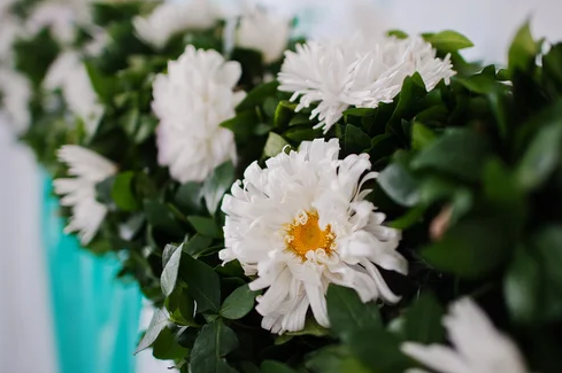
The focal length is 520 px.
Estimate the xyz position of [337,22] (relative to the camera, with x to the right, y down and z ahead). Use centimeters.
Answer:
(19, -55, 176)

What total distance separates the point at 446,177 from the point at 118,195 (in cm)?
36

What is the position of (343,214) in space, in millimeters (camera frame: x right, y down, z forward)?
(38, 17, 322)

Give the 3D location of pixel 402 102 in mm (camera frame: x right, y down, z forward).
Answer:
(83, -57, 355)

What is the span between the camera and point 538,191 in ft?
0.77

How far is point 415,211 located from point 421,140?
42 mm

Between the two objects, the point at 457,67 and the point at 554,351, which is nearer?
the point at 554,351

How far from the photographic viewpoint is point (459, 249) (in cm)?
23

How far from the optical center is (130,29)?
2.36 ft

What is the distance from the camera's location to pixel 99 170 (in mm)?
560

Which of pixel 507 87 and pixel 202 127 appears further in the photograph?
pixel 202 127

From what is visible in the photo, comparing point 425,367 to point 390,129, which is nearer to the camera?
point 425,367

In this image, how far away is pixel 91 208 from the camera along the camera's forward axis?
55 centimetres

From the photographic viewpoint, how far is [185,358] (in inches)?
14.6

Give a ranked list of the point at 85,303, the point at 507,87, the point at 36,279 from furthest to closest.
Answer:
the point at 36,279 > the point at 85,303 > the point at 507,87

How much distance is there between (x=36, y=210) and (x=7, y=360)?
47cm

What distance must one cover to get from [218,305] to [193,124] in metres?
0.19

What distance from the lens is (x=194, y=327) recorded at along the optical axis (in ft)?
1.23

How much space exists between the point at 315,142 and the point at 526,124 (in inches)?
5.2

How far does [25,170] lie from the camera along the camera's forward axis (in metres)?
1.27

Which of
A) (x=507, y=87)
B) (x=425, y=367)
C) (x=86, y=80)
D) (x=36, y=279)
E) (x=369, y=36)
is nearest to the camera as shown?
(x=425, y=367)

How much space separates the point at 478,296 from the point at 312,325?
116 millimetres

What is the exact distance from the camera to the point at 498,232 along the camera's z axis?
227 millimetres
